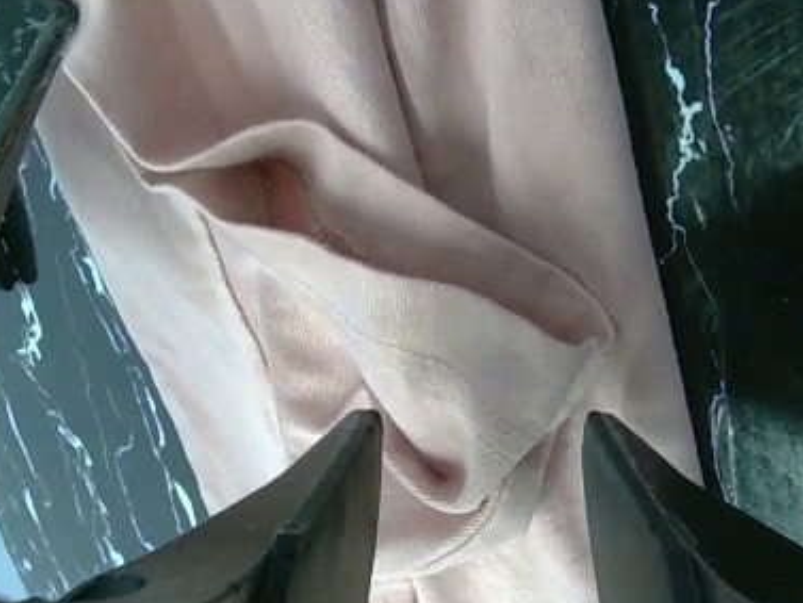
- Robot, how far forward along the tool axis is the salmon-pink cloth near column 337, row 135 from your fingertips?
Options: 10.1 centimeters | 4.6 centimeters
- 4.6 centimeters
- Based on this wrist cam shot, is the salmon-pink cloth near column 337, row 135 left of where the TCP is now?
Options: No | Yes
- Yes
